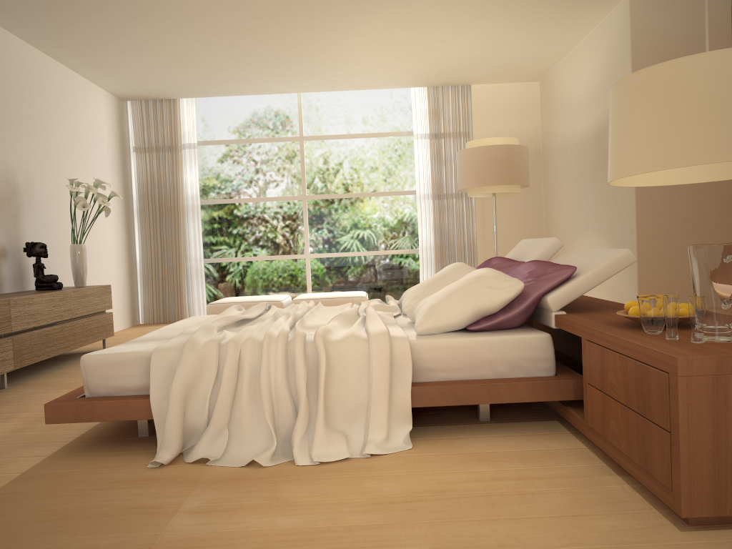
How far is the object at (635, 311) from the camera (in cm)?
259.9
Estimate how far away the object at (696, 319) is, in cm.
211.9
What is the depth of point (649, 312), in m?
2.309
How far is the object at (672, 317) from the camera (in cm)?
220.8
